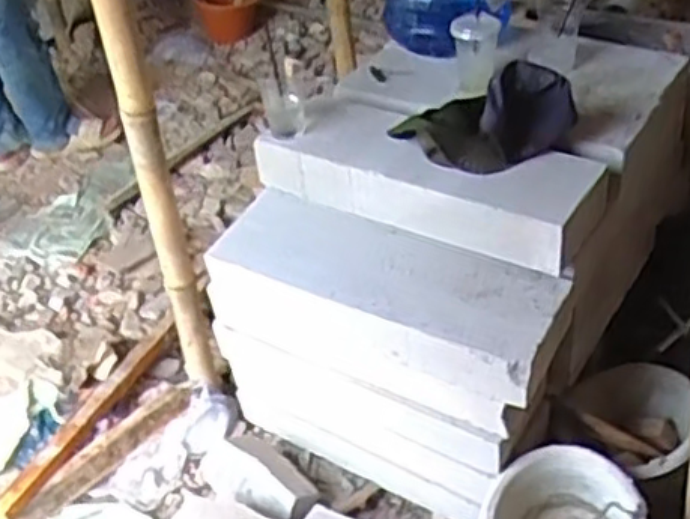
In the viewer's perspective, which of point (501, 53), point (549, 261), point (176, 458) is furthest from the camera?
point (176, 458)

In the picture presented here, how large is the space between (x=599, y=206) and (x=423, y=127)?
1.061ft

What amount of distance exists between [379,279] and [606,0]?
1343 millimetres

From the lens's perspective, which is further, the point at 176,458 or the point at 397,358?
the point at 176,458

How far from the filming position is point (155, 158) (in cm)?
157.4

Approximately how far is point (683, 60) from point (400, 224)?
0.69m

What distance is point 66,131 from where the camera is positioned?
266.9 centimetres

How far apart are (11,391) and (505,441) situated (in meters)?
1.14

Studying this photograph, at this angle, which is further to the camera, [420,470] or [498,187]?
[420,470]

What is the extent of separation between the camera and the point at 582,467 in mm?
1487

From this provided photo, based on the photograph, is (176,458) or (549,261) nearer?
(549,261)

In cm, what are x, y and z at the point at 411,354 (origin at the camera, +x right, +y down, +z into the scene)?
(10.7, 15.1, 142.7)

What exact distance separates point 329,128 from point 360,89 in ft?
0.50

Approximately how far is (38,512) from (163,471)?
24.1cm

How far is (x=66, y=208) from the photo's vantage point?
99.53 inches

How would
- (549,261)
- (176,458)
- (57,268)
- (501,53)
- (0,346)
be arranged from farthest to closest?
(57,268) → (0,346) → (176,458) → (501,53) → (549,261)

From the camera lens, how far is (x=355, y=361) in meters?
1.53

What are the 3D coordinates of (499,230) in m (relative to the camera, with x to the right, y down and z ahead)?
(0.242, -0.045, 1.382)

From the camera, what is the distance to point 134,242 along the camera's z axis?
240.3 cm

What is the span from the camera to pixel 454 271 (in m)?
1.43

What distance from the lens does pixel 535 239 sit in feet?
4.43

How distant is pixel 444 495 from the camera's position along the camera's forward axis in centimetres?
167.2

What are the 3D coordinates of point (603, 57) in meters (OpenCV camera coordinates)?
(0.500, -0.389, 1.701)
